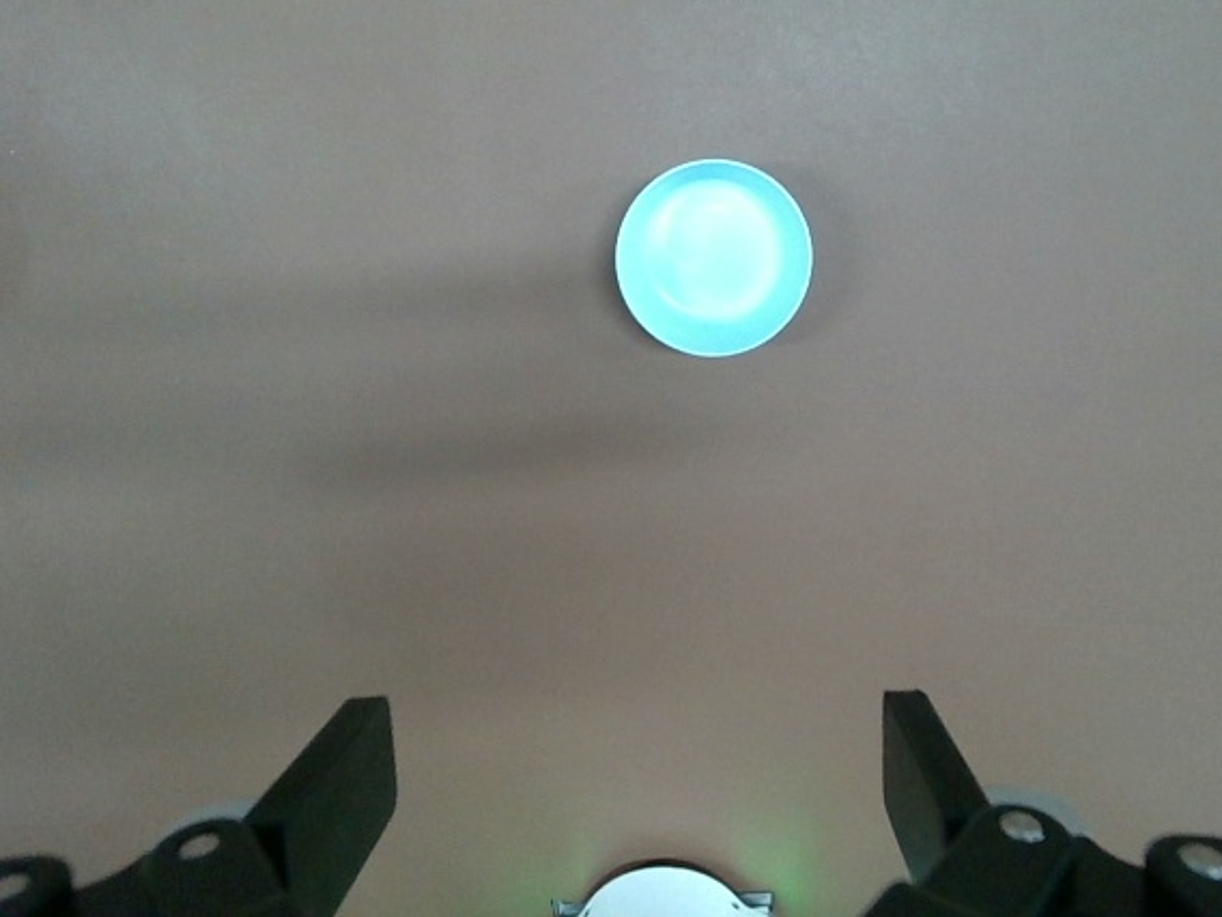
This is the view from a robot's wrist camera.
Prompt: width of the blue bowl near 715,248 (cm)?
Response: Approximately 12.2 centimetres

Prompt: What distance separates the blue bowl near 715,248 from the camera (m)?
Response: Approximately 0.548 metres

